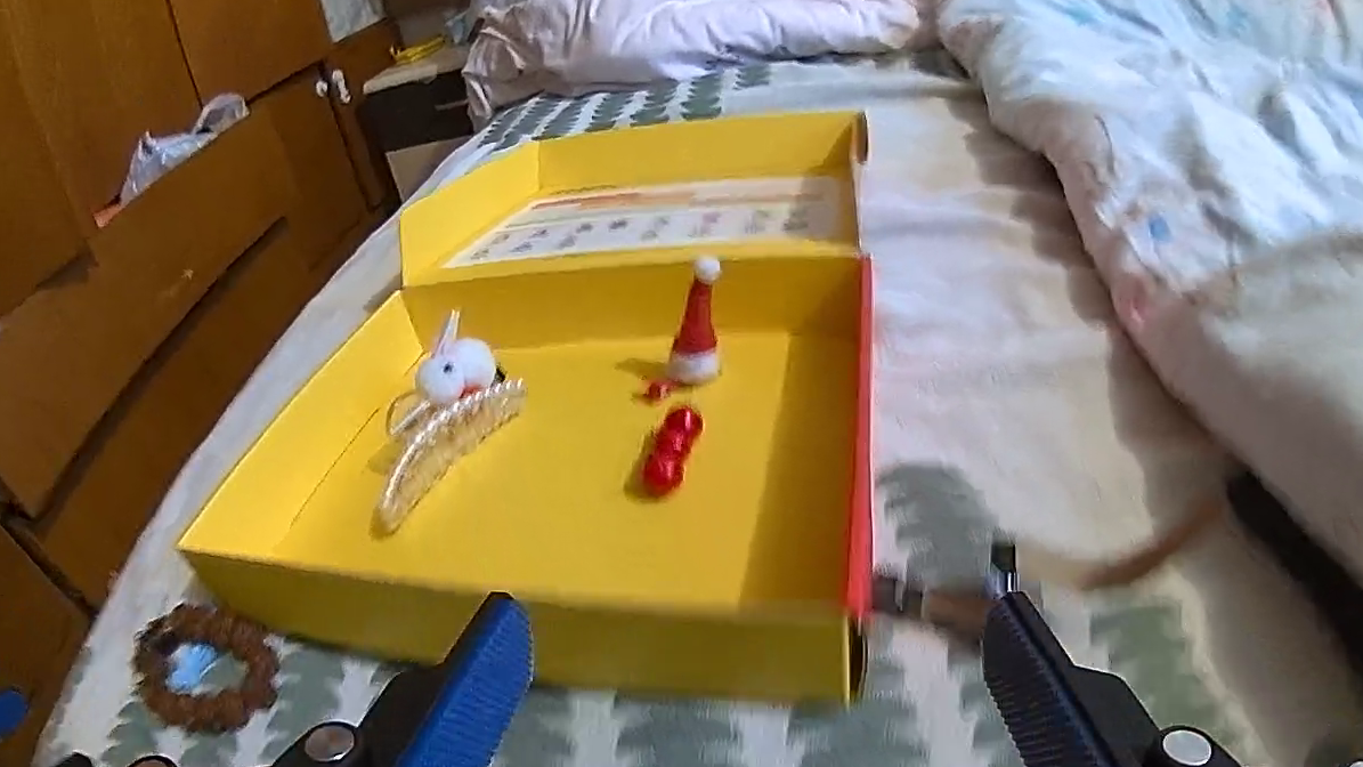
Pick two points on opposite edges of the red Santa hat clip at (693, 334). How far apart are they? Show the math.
Real span ≈ 6.6 cm
Edge pixels: (693, 384), (694, 263)
Apparent span = √((694 − 693)² + (384 − 263)²) = 121 px
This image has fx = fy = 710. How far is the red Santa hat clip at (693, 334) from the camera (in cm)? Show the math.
Depth = focal length × real span ÷ apparent span = 710 × 6.6 ÷ 121 = 38.7 cm
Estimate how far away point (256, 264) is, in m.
1.054
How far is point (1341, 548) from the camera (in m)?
0.220
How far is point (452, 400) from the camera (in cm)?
38.0
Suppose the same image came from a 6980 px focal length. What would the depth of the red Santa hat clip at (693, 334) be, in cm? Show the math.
Depth = focal length × real span ÷ apparent span = 6980 × 6.6 ÷ 121 = 380.7 cm
